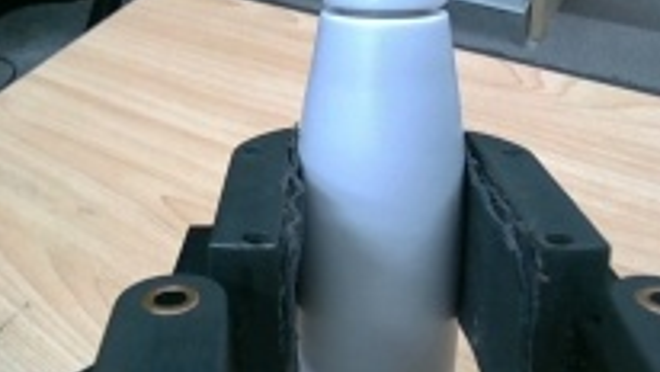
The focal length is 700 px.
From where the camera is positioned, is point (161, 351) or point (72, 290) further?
point (72, 290)

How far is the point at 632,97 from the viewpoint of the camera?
377 mm

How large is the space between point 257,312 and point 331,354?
0.075 feet

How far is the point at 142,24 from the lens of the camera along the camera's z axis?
1.570 ft

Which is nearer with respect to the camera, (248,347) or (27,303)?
(248,347)

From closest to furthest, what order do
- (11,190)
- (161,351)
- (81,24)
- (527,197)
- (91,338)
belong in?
1. (161,351)
2. (527,197)
3. (91,338)
4. (11,190)
5. (81,24)

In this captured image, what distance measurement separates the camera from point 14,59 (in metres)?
1.541

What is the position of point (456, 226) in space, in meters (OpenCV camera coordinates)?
(0.017, 0.005, 0.094)

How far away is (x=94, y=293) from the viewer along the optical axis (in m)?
0.310

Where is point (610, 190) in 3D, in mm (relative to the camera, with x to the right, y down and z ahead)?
(132, 2, 331)

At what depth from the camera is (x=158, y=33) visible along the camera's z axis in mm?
467

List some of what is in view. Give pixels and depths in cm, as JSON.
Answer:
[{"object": "white electric toothbrush", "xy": [376, 177], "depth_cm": 8.6}]

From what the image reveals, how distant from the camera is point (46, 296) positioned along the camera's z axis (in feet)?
1.023

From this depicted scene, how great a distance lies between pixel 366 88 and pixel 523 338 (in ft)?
0.110

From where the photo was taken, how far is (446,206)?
91 millimetres

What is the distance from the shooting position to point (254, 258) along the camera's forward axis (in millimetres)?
74

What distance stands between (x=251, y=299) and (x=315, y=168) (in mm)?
22

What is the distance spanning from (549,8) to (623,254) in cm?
123.6
